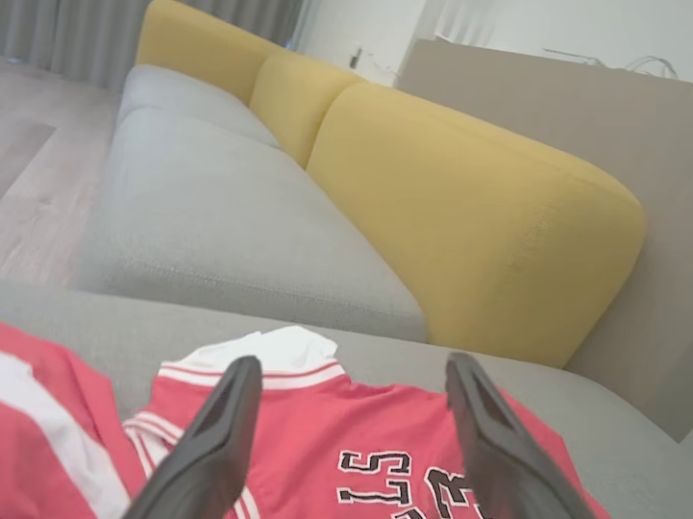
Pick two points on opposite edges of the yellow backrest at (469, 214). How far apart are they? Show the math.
Physical size ≈ 41.2 cm
Endpoints: (427, 324), (502, 129)
Size in the image = √((502 - 427)² + (324 - 129)²) = 209 px
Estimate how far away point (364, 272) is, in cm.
86.5
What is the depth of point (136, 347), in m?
0.41
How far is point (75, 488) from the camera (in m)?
0.25
